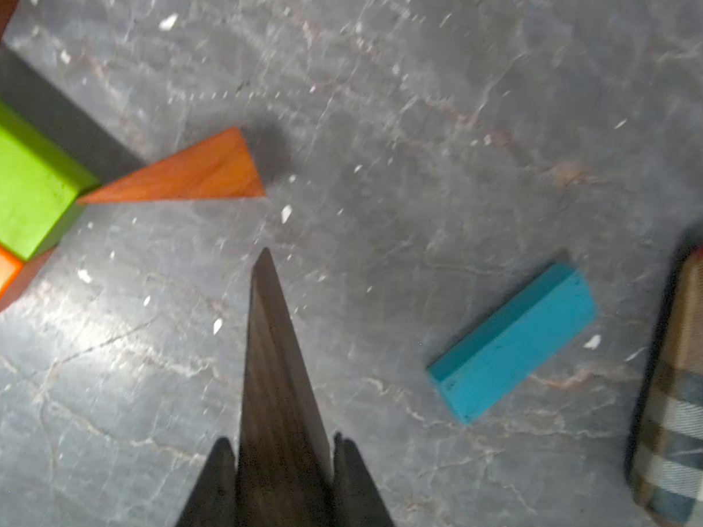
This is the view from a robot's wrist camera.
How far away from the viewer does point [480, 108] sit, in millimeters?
192 mm.
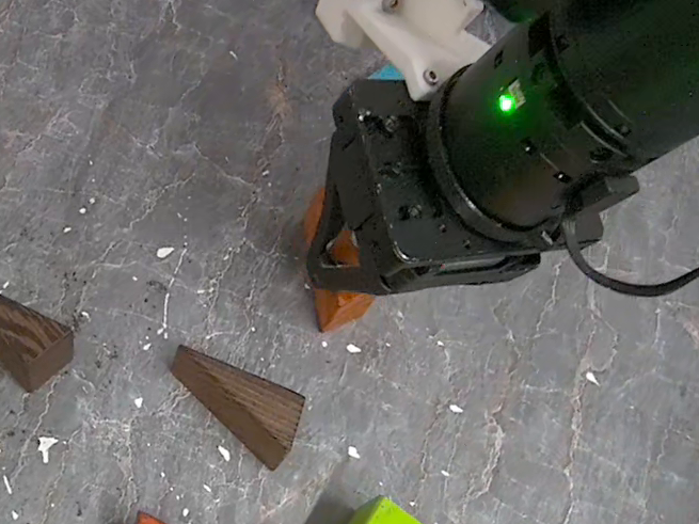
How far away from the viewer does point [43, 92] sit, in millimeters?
375 mm.
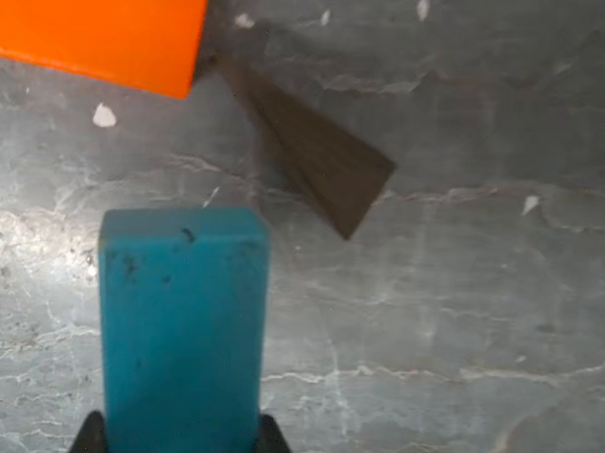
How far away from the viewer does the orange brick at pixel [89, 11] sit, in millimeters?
98 mm.
